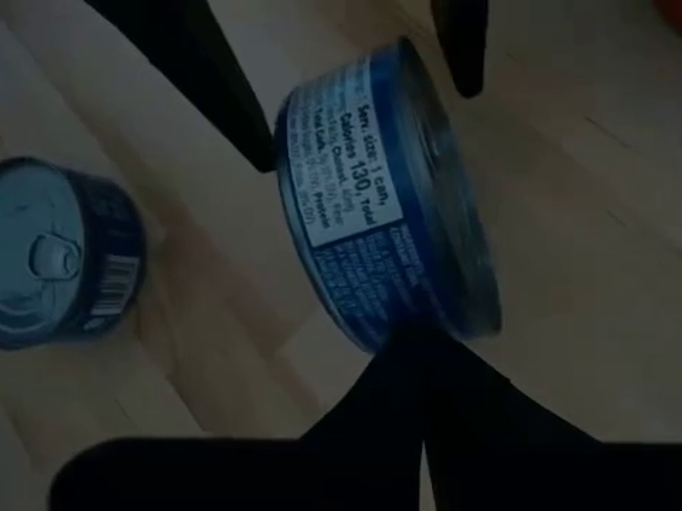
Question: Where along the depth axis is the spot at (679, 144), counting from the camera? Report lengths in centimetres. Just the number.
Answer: 14.6

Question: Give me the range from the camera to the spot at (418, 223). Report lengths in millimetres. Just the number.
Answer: 95

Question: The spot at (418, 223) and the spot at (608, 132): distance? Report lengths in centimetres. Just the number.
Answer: 10.5

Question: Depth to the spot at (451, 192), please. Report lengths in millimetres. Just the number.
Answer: 115

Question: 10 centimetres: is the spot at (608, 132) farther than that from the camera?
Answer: Yes.

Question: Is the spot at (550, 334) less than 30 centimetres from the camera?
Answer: Yes.

